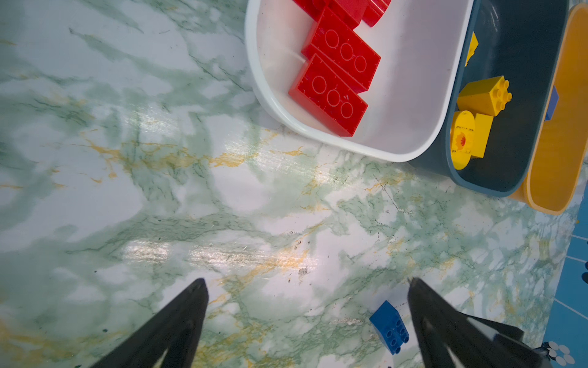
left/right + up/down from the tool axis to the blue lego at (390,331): 101mm right, 183mm down.
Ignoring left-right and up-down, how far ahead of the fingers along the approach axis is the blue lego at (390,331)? Approximately 77mm.
